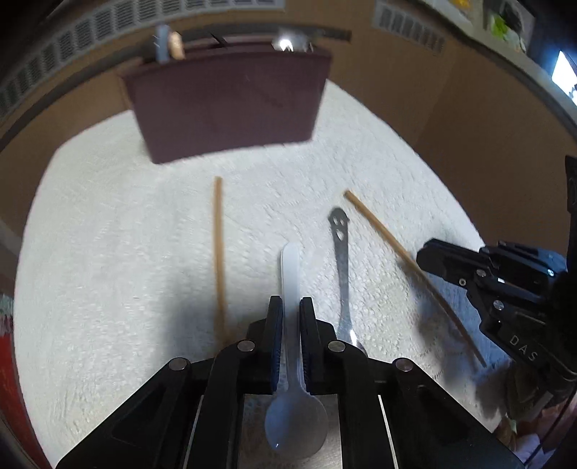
### If I'm looking through this camera, how far away is the surface at x=169, y=153, in cm?
~18.3cm

### How far does the camera sit from the white plastic spoon at x=290, y=274, in cm?
~14.8cm

### Is the surface at x=194, y=150 less than 10cm away from where the picture was taken?
no

### I want to know how far the surface at x=195, y=327 is from the camera. Measure in cm.
~12.3cm

### What's the difference between how far the surface at x=359, y=78 is and how far the surface at x=352, y=161 is from the camera, in cm?
~17.0cm

### how far is it the surface at x=359, y=78 to the white plastic spoon at x=290, y=274
Measure in cm.
~49.4cm

### How far is the surface at x=352, y=161 from the surface at x=194, y=150, in cm?
~16.3cm

### Range to the surface at x=188, y=313, in cm?
~12.6cm

